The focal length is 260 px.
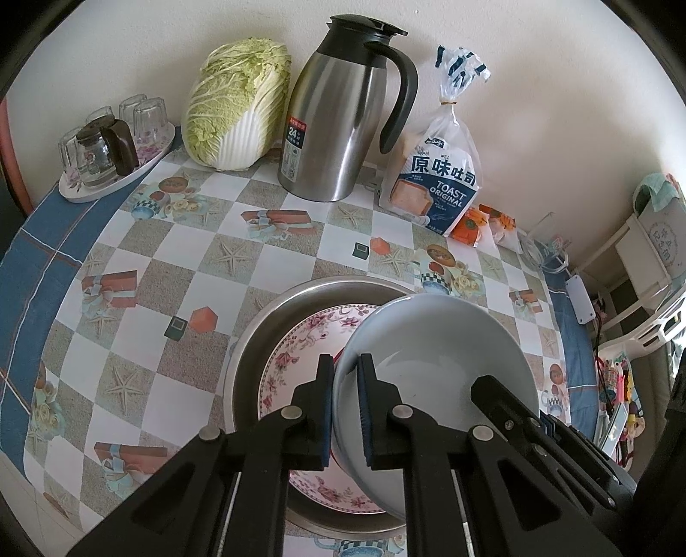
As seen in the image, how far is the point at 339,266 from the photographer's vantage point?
0.32 meters

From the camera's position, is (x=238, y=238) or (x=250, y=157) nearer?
(x=238, y=238)

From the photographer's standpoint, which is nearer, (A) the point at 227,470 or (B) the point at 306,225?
(A) the point at 227,470

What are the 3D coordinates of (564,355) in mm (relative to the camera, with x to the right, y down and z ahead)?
(428, 118, 360)

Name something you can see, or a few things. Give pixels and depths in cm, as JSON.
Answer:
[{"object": "floral plate", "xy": [296, 343], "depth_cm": 21.0}, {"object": "steel basin", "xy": [257, 339], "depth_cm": 19.5}, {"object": "steel thermos jug", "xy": [339, 124], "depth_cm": 27.7}, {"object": "Chinese cabbage", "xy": [236, 107], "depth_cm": 24.6}, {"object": "pale grey-blue bowl", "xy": [437, 356], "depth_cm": 14.7}]

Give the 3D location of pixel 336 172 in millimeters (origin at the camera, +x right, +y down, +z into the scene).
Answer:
(-7, -170, 340)

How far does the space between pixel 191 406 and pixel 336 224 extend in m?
0.29

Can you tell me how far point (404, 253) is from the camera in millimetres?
362

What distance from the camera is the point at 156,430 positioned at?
0.572 feet

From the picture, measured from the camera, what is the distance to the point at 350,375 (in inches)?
4.55

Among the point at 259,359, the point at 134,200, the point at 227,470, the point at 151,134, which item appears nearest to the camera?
the point at 227,470

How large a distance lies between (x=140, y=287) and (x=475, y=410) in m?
0.34

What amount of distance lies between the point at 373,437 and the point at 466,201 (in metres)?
0.36

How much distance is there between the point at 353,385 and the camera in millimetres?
118

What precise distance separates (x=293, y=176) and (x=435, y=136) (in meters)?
0.21

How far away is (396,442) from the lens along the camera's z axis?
0.224 feet

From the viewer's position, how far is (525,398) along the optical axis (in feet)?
0.37

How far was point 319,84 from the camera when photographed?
0.777ft
